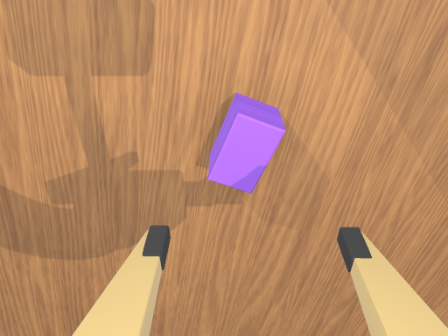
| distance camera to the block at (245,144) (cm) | 22.8 |
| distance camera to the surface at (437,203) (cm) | 30.7 |
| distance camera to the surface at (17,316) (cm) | 40.0 |
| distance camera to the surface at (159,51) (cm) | 23.4 |
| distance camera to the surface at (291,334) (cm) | 42.0 |
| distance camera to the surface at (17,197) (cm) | 30.3 |
